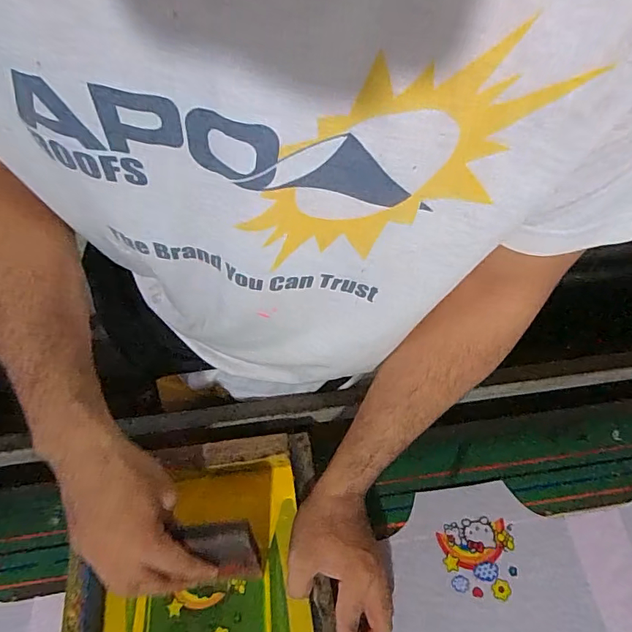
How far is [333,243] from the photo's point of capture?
28.5 cm

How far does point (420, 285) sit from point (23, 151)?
250mm

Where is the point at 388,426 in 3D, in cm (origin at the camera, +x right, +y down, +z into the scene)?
(6.5, 9.9, 38.7)

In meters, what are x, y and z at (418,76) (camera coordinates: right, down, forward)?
(0.042, -0.097, 0.196)

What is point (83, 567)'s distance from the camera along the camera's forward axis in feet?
1.348

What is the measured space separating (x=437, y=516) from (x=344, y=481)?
13.9 centimetres

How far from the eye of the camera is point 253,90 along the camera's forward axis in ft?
0.673

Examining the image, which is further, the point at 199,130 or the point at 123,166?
the point at 123,166

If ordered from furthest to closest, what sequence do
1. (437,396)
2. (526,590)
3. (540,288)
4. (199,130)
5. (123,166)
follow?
(526,590), (437,396), (540,288), (123,166), (199,130)

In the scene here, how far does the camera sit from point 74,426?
1.124ft

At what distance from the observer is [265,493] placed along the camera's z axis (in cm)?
48.2

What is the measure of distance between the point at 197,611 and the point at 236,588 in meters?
0.043

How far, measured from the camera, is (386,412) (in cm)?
38.7

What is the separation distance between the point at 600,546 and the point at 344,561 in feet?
0.940

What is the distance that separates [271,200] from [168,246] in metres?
0.100

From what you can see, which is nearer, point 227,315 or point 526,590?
point 227,315

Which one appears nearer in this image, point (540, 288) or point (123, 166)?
point (123, 166)

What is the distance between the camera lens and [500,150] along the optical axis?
0.216 m

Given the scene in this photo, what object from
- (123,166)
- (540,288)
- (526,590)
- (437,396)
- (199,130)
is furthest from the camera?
(526,590)

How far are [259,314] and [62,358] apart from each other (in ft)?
0.496

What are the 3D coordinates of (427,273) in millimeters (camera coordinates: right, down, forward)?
(71, -25, 288)

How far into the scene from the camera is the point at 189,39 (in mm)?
191

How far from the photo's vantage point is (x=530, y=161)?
0.217 meters
